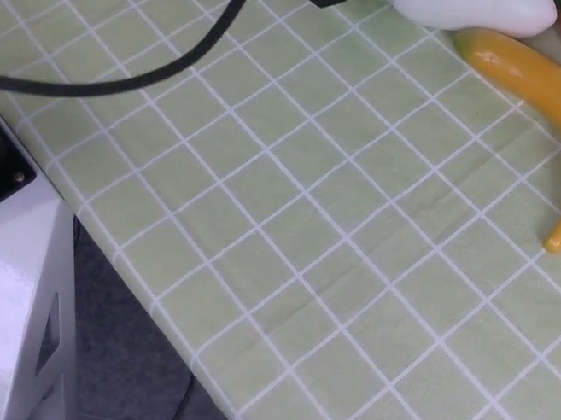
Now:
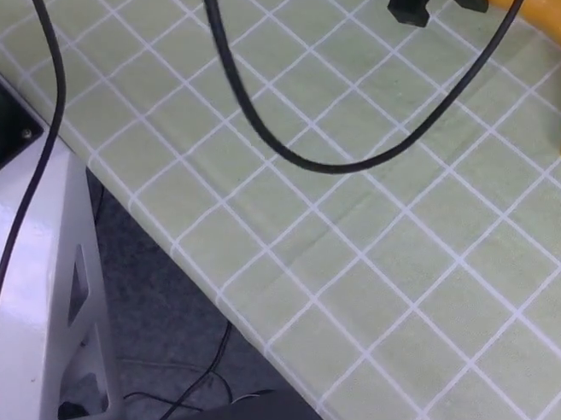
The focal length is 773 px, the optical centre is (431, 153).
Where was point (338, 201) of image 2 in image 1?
[324, 272]
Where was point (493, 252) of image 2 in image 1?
[473, 336]
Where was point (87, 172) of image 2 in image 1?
[75, 220]
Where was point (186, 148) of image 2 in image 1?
[177, 205]
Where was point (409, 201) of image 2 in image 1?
[394, 278]
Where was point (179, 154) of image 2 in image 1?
[170, 210]
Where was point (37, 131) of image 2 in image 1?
[30, 175]
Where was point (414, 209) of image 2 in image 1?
[399, 286]
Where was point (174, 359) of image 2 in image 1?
[130, 417]
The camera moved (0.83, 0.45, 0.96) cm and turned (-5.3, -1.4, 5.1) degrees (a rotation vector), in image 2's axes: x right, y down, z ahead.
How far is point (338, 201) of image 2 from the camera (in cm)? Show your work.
Same point in image 1: (324, 272)
Lens distortion: small
Corrected for the turn = (324, 272) rotated by (5.3, 1.4, -5.1) degrees = (352, 208)
Parallax in x = 352 - 338 = 14 px
Pixels from centre = 352 - 431 = -79 px
Depth = (focal length * move right - pixels from centre * move ahead) / parallax = (773 * 0.83 - (-79) * 0.96) / 14 = (641.59 - (-75.84)) / 14 = 717.43 / 14 = 51.2 cm
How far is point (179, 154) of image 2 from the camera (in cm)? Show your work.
Same point in image 1: (170, 210)
Lens distortion: small
Corrected for the turn = (170, 210) rotated by (5.3, 1.4, -5.1) degrees = (195, 160)
Parallax in x = 195 - 179 = 16 px
Pixels from centre = 195 - 431 = -236 px
Depth = (focal length * move right - pixels from centre * move ahead) / parallax = (773 * 0.83 - (-236) * 0.96) / 16 = (641.59 - (-226.56)) / 16 = 868.15 / 16 = 54.3 cm
